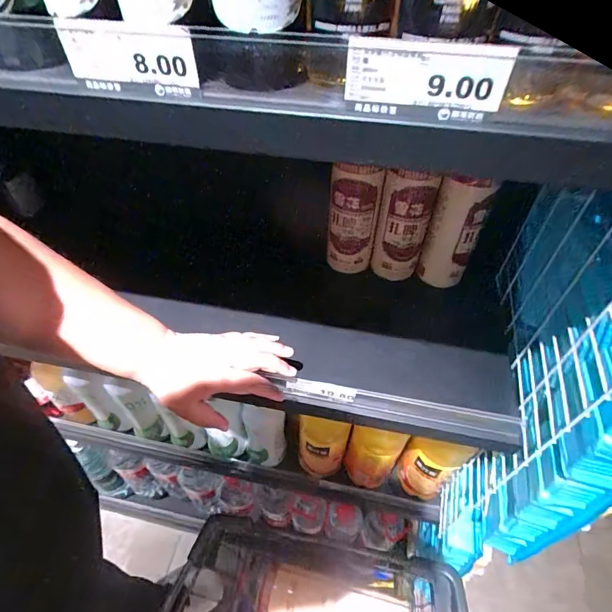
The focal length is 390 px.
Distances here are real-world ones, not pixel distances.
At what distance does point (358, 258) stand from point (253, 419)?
0.343 metres

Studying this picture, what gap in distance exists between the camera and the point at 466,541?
68.9 centimetres

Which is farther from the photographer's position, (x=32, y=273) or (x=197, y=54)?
(x=32, y=273)

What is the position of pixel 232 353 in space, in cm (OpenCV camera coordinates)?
(-8.6, 5.6, 45.3)

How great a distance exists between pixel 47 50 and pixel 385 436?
0.598 metres

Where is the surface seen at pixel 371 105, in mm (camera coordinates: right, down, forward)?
(40, -123, 238)

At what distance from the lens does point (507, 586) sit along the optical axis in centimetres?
110.7

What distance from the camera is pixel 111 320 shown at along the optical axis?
425mm

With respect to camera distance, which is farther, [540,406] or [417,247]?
[417,247]

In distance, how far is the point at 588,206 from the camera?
0.498 m

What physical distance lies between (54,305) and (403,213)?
0.461 metres

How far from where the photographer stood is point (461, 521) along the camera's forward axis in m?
0.697

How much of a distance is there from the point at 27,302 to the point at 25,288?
14mm

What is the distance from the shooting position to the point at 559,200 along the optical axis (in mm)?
530

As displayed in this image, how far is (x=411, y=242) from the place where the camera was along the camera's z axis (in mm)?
614

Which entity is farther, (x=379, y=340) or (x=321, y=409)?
(x=379, y=340)

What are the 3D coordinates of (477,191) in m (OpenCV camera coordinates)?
(0.231, -0.154, 0.520)

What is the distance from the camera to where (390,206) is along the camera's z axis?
570mm

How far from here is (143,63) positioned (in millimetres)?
249

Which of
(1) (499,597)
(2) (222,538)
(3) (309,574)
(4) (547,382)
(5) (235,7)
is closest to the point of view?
(5) (235,7)

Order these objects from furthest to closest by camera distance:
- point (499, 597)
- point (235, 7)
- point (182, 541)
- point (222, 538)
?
point (182, 541) > point (499, 597) > point (222, 538) > point (235, 7)

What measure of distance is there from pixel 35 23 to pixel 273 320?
439 mm

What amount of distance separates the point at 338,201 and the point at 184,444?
601 millimetres
